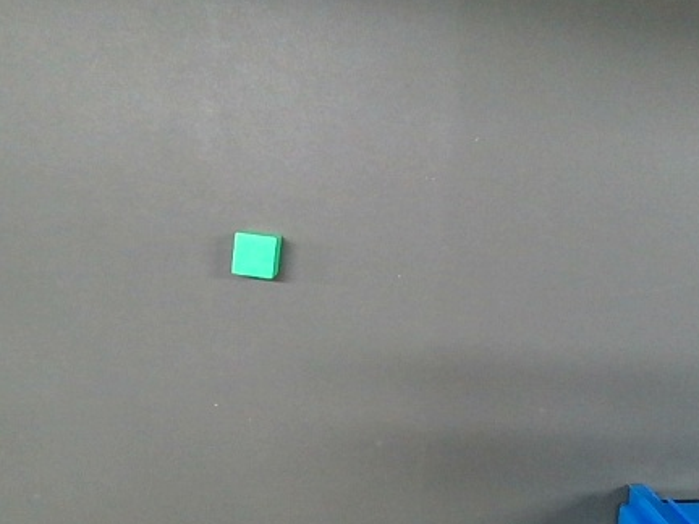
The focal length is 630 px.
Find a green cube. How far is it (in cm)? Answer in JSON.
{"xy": [258, 253], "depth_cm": 53.6}
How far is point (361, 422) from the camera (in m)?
0.593
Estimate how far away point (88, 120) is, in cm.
54.3
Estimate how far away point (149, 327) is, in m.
0.579
